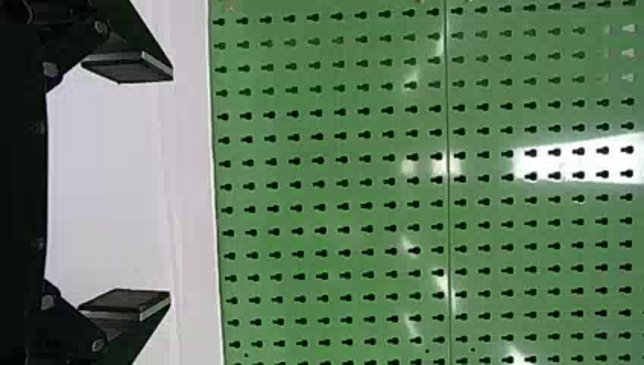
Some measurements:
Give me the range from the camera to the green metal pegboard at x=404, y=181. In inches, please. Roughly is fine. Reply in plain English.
Approximately 28 in.
